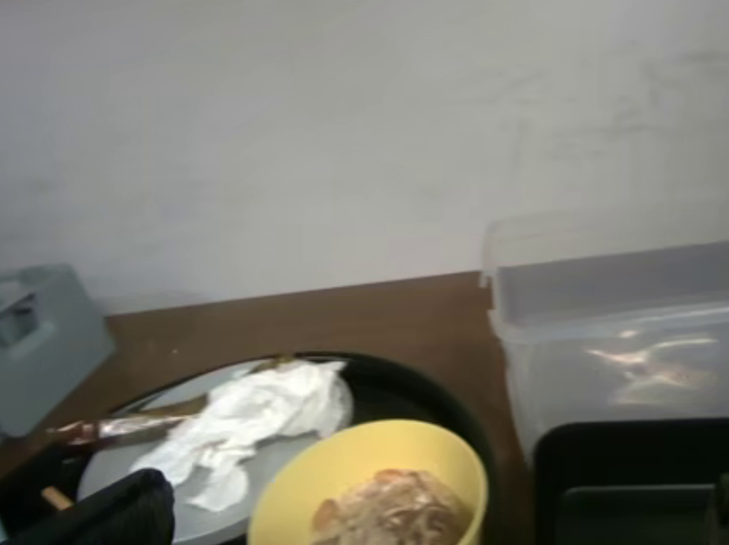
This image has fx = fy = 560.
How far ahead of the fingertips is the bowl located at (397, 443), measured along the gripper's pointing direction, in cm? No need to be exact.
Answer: 20 cm more.
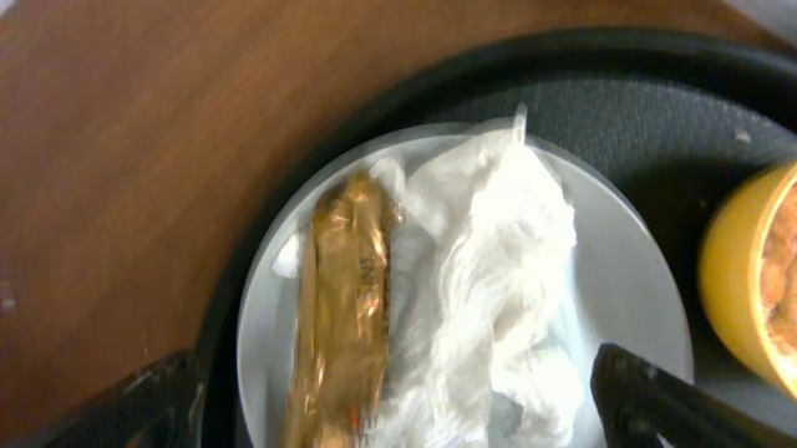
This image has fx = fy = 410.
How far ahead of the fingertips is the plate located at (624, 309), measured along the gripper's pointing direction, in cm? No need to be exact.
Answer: 7 cm more.
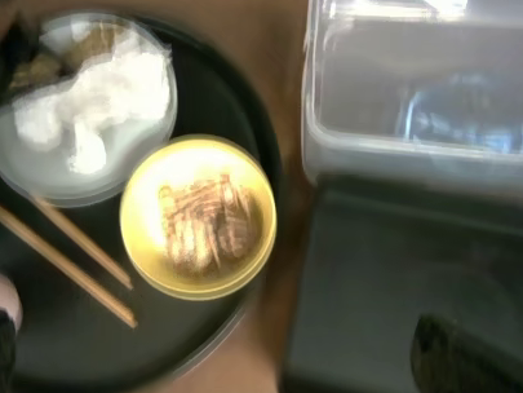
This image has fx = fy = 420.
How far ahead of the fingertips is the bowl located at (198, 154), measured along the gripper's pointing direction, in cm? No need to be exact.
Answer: 25 cm more.
